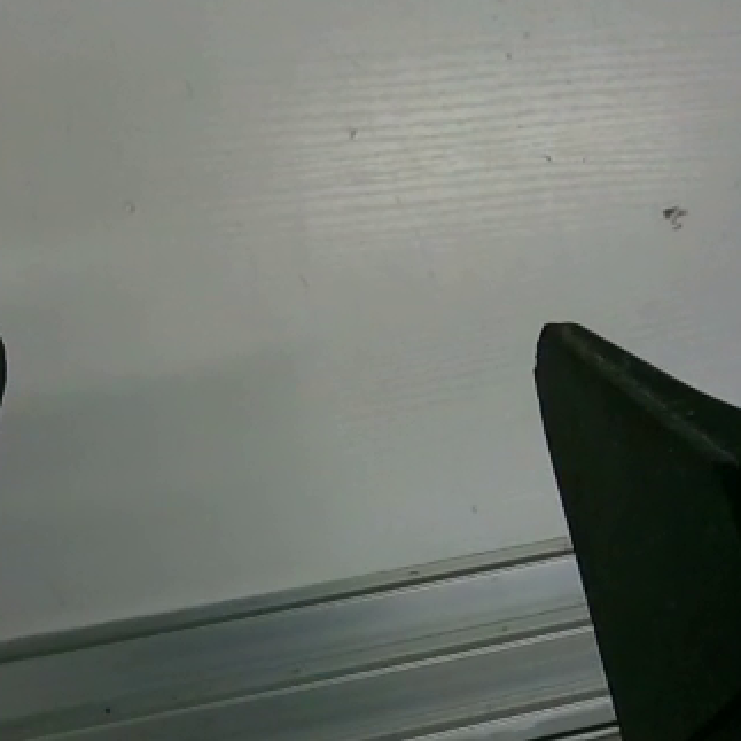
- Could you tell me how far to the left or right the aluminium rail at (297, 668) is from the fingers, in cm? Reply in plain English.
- Just about 0.4 cm right.
